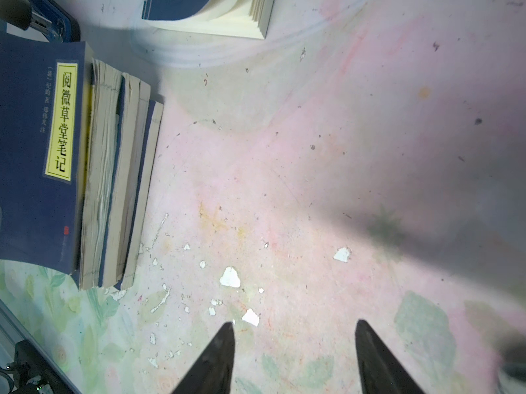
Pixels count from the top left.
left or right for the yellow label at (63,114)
left
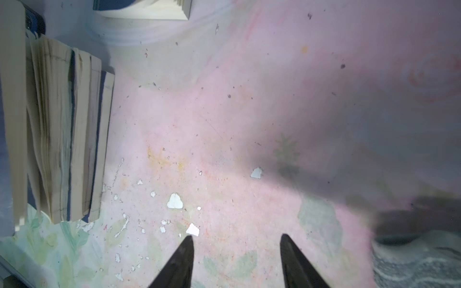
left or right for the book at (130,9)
left
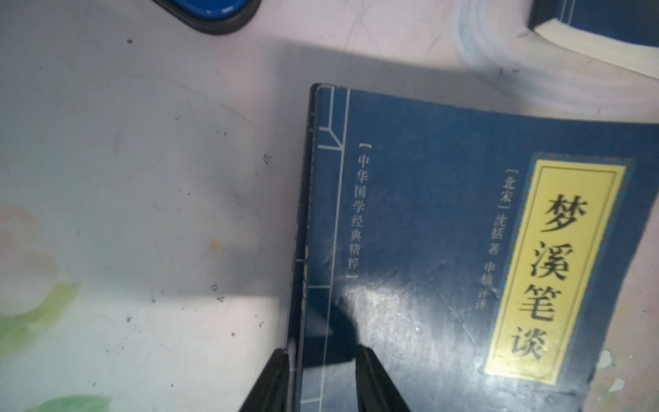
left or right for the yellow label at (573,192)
right
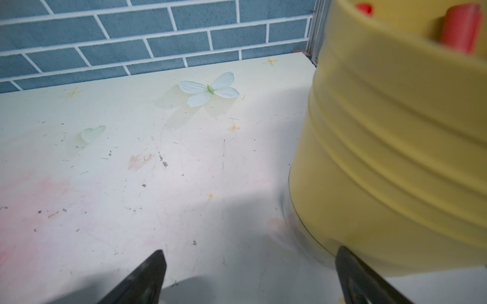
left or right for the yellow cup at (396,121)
right
